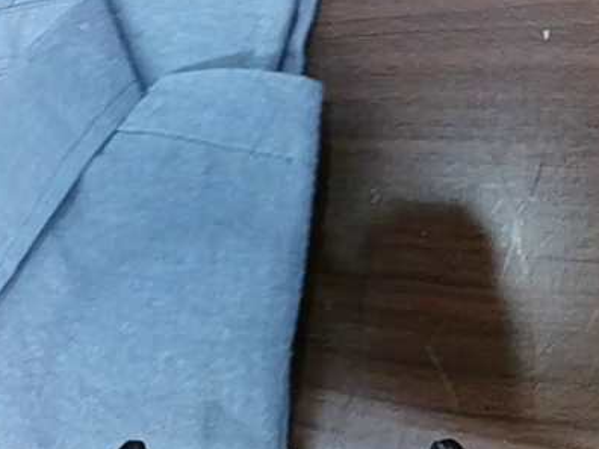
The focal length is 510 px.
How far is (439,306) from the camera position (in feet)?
0.454

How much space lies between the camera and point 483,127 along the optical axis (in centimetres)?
13.7

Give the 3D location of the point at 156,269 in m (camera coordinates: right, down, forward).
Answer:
(-0.039, 0.013, 0.138)

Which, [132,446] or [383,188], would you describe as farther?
[383,188]

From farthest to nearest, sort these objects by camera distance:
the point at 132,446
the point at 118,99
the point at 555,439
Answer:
the point at 118,99
the point at 555,439
the point at 132,446

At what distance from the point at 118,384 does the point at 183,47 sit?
0.104 metres

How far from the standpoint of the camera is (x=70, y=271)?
0.472ft

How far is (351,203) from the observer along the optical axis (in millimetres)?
148

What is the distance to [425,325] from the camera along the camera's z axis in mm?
139

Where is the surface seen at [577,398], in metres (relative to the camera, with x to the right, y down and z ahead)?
(0.077, 0.049, 0.124)

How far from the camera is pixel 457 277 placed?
0.450ft

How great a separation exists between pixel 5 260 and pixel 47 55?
0.221 ft

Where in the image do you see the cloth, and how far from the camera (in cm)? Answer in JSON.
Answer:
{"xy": [94, 232], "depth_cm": 14.2}

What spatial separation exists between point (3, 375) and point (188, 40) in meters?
0.126

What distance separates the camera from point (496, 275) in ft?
0.439

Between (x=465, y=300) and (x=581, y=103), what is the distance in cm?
6.5

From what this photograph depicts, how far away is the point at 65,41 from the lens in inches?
5.74
